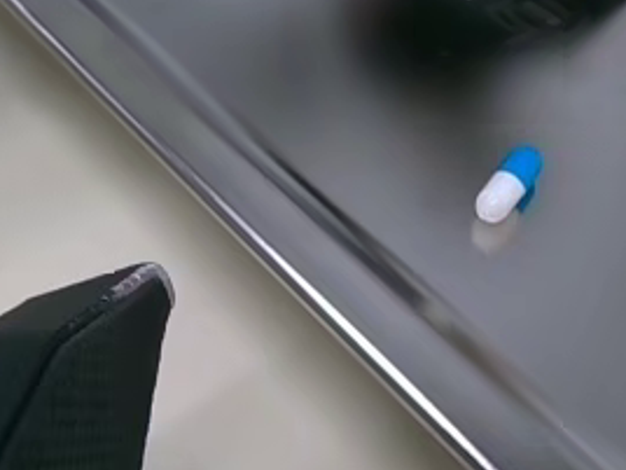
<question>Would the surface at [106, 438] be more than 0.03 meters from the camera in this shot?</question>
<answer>yes</answer>
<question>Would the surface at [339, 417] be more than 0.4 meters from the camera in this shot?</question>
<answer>no</answer>
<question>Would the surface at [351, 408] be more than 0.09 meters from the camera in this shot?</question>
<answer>yes</answer>
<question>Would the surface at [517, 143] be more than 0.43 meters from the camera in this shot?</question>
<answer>no</answer>
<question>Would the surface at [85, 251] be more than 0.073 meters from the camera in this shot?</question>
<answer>yes</answer>
